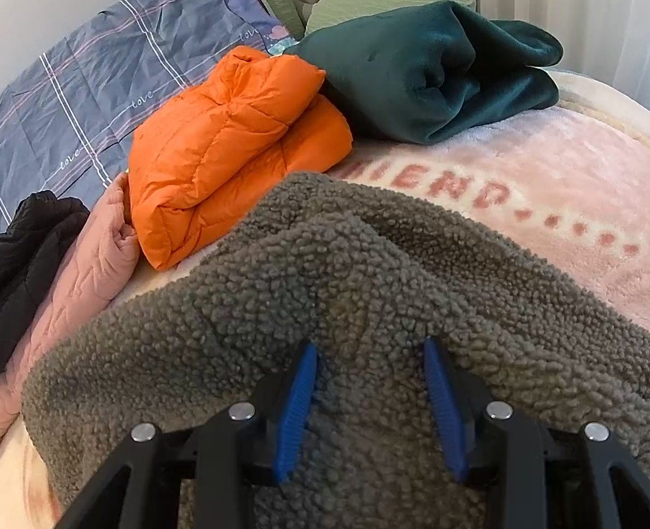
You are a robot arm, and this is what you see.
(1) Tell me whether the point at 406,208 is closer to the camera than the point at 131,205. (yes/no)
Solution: yes
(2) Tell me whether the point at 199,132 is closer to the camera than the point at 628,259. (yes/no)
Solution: no
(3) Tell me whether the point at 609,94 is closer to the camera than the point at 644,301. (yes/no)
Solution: no
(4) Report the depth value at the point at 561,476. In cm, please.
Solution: 5.4 centimetres
